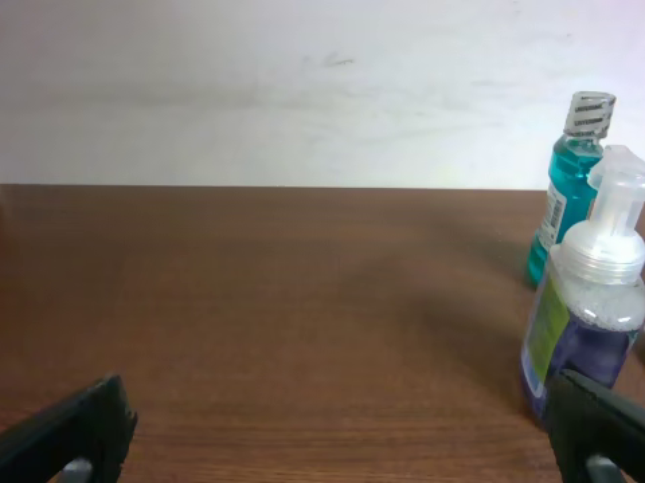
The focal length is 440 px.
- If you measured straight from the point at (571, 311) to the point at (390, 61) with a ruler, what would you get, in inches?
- 16.2 inches
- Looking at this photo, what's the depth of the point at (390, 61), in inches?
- 21.3 inches
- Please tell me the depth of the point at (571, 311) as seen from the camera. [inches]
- 9.1 inches
